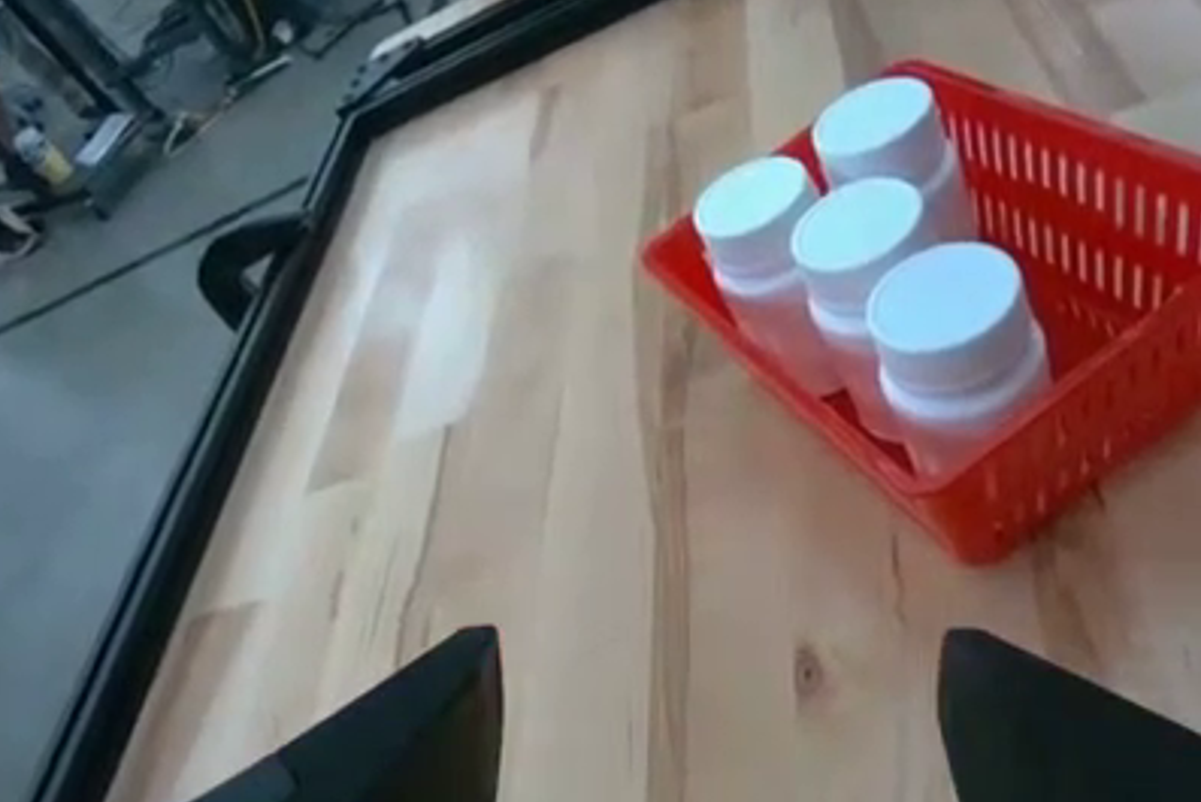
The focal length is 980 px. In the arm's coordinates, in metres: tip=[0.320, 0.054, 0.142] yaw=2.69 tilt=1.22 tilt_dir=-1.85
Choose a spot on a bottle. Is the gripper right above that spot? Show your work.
Bottle: at (951, 325)
Going straight down, the gripper lands: below the image
Error right in the image: about 0.041 m
Error up in the image: about 0.119 m
Image right, in the arm's axes = (cos(yaw), sin(yaw)) = (cos(2.69), sin(2.69)) = (-0.900, 0.436)
Image up, in the arm's axes = (-sin(yaw), cos(yaw)) = (-0.436, -0.900)
Move = error right * image right + error up * image up = 0.041 * (-0.900, 0.436) + 0.119 * (-0.436, -0.900) = (-0.089, -0.089) m
New position = tip + move = (0.320, 0.054) + (-0.089, -0.089) = (0.231, -0.035) m
Length of the move = sqrt((-0.089)^2 + (-0.089)^2) = 0.126 m
Lined up (within 0.02 m)? 0.126 >= 0.02, so no
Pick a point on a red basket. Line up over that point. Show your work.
Red basket: at (1142, 231)
Going straight down, the gripper lands: below the image
Error right in the image: about 0.098 m
Error up in the image: about 0.173 m
Image right, in the arm's axes = (cos(yaw), sin(yaw)) = (cos(2.69), sin(2.69)) = (-0.900, 0.436)
Image up, in the arm's axes = (-sin(yaw), cos(yaw)) = (-0.436, -0.900)
Move = error right * image right + error up * image up = 0.098 * (-0.900, 0.436) + 0.173 * (-0.436, -0.900) = (-0.164, -0.113) m
New position = tip + move = (0.320, 0.054) + (-0.164, -0.113) = (0.156, -0.059) m
Length of the move = sqrt((-0.164)^2 + (-0.113)^2) = 0.199 m
Already lined up (within 0.02 m)? 0.199 >= 0.02, so no
